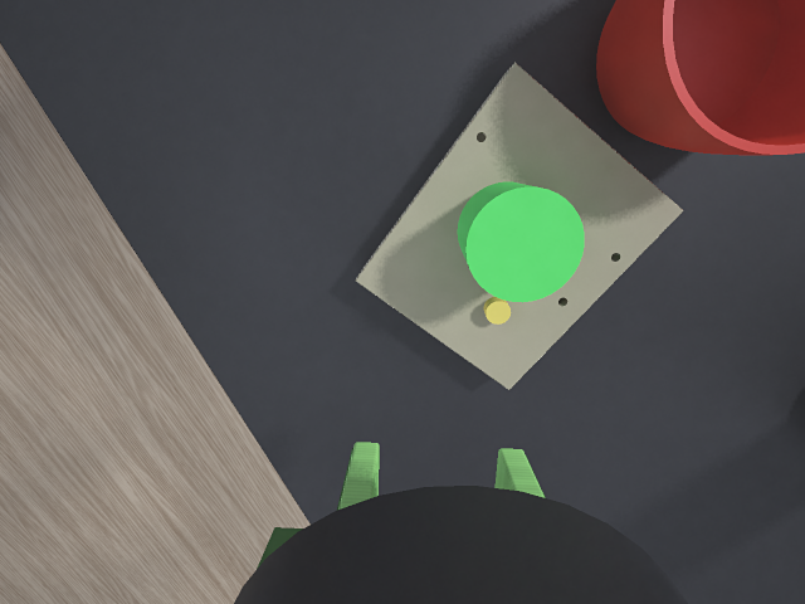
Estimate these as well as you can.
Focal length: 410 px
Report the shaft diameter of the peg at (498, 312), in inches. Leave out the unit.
0.5
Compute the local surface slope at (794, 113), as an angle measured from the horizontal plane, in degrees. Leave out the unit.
85
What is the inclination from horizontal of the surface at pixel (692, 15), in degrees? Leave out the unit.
0
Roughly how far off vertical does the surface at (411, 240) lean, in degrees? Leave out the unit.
90
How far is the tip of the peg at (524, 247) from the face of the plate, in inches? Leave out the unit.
1.6
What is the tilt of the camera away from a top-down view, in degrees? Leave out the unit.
19
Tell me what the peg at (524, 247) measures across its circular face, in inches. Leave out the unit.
1.6
